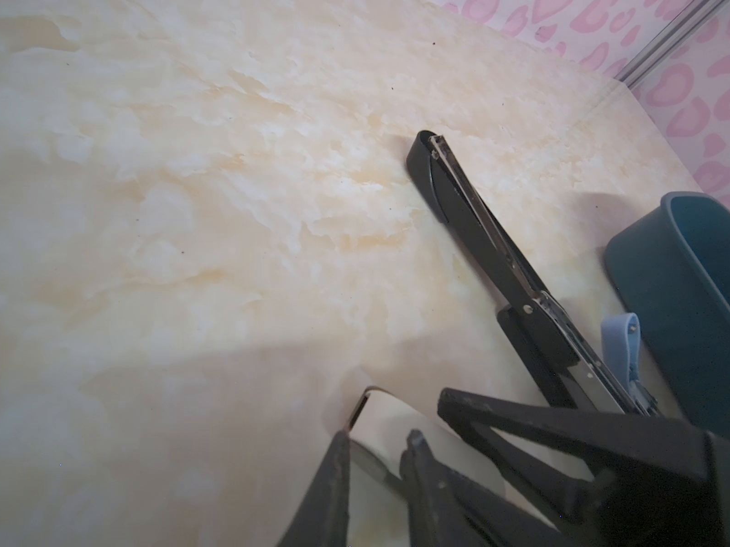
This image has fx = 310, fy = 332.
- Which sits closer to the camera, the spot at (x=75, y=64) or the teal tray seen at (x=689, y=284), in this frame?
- I'd say the spot at (x=75, y=64).
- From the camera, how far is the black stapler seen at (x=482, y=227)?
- The depth is 210 mm.
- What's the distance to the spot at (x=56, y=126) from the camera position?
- Depth: 163 mm.
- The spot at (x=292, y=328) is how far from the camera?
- It's roughly 162 mm from the lens.
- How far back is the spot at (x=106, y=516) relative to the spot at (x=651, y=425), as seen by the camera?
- The spot at (x=106, y=516) is 21 mm farther back.
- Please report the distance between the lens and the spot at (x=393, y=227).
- The camera is 217 mm from the spot at (x=393, y=227).
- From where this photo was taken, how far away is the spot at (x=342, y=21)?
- Around 305 mm.
